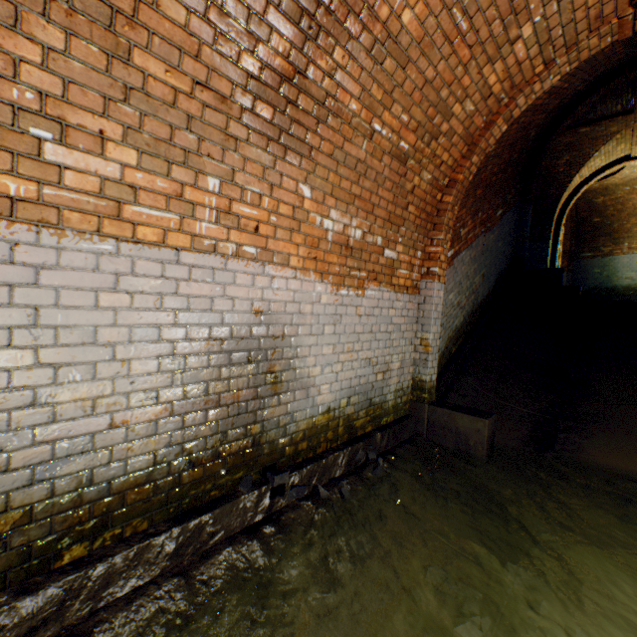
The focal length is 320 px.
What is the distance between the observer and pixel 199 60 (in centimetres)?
175

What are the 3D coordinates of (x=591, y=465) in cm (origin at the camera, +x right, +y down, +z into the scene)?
(311, 167, 362)

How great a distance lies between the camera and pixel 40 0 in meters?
1.30

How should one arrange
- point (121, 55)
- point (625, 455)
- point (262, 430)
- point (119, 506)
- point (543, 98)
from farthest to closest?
point (543, 98)
point (625, 455)
point (262, 430)
point (119, 506)
point (121, 55)

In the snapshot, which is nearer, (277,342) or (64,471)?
(64,471)

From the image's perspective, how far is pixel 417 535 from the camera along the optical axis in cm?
267

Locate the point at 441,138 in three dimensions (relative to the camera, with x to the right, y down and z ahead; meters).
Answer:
(1.31, -1.92, 3.40)

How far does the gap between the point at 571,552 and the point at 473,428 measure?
49.5 inches

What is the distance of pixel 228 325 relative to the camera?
2164 millimetres

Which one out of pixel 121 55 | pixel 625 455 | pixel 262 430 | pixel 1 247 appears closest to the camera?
pixel 1 247

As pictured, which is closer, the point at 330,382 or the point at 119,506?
the point at 119,506

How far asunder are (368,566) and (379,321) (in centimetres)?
217

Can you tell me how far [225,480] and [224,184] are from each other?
200 cm

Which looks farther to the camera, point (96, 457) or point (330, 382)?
point (330, 382)

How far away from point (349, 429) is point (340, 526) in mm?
937

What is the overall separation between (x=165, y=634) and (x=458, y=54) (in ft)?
14.8

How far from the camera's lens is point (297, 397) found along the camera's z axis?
2.70 m

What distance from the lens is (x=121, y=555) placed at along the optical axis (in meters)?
1.68

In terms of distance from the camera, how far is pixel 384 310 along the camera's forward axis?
11.8ft

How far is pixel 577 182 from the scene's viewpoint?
35.3 feet

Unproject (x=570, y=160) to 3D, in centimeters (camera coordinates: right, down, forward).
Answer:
(790, -494, 998)

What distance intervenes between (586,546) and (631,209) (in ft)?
50.3

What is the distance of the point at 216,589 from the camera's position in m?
1.85
